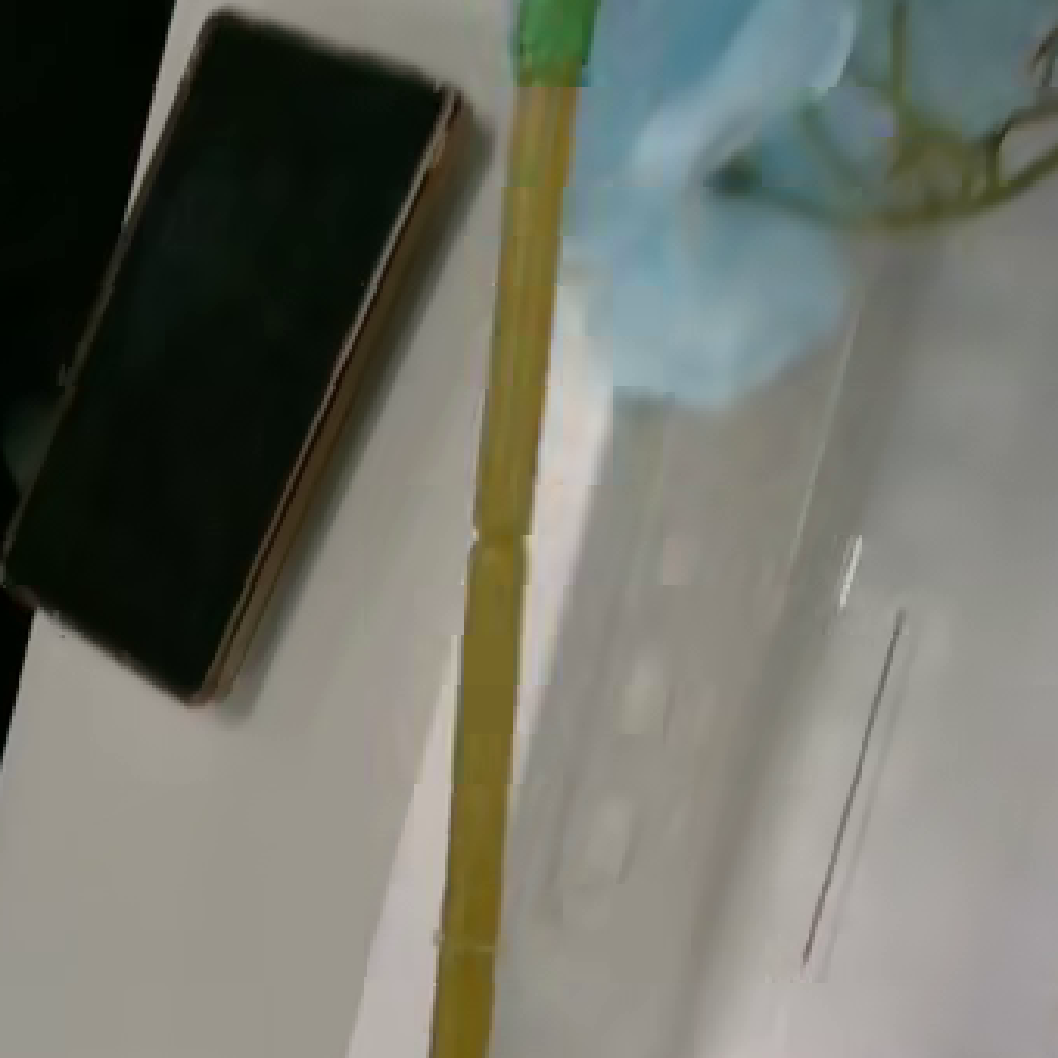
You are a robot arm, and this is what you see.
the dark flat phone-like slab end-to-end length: 16.2 cm.
